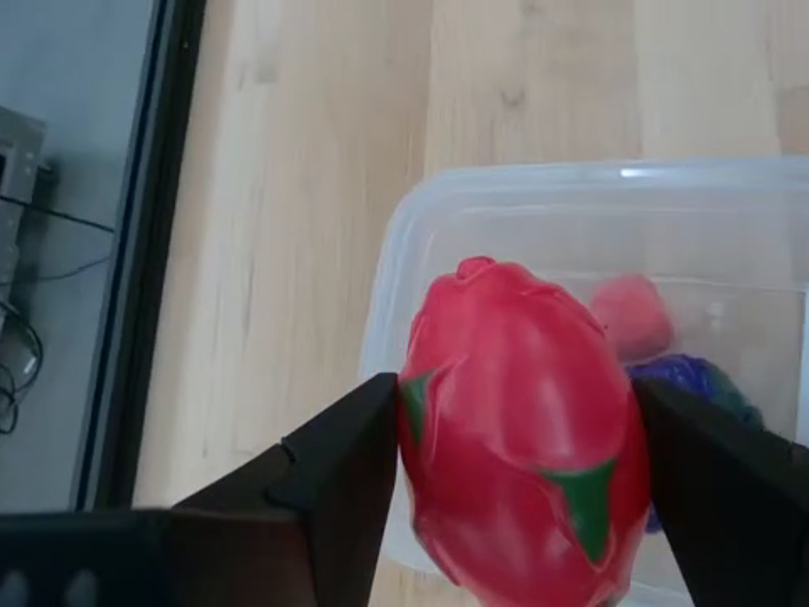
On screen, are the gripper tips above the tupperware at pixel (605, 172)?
no
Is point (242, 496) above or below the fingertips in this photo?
below
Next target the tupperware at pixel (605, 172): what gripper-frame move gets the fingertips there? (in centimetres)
right: 3.2 / up: 3.7 / forward: 8.4
